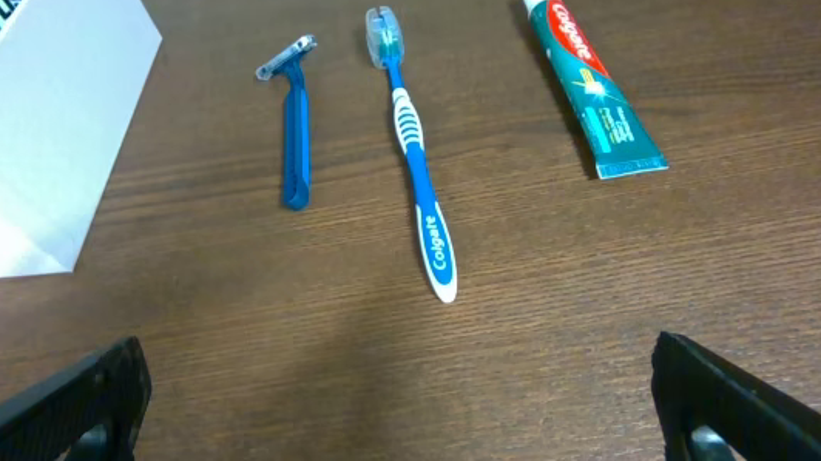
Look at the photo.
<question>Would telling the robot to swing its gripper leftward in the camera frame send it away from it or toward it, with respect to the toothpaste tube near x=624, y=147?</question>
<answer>away from it</answer>
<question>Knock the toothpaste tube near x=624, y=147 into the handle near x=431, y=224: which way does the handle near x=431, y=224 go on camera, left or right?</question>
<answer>left</answer>
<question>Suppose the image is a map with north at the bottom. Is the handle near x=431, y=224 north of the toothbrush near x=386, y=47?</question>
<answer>yes</answer>
